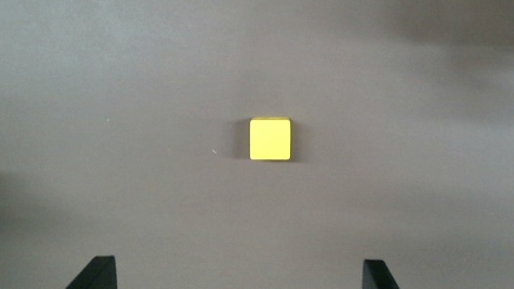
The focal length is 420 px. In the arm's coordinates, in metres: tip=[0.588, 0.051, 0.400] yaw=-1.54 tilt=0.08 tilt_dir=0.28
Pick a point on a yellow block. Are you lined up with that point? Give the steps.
Yellow block: pixel (269, 132)
Spot straight below the gripper: (265, 154)
Error right in the image ≈ 0.005 m
Error up in the image ≈ 0.028 m
Image right, in the arm's axes = (cos(yaw), sin(yaw)) = (cos(-1.54), sin(-1.54)) = (0.031, -1.000)
Image up, in the arm's axes = (-sin(yaw), cos(yaw)) = (1.000, 0.031)
Move = error right × image right + error up × image up = 0.005 × (0.031, -1.000) + 0.028 × (1.000, 0.031) = (0.028, -0.004) m
Target = tip + move = (0.588, 0.051) + (0.028, -0.004) = (0.616, 0.047) m
Distance to move = √(0.028² + (-0.004)²) = 0.028 m
Lined up (within 0.02 m)? 0.028 ≥ 0.02, so no
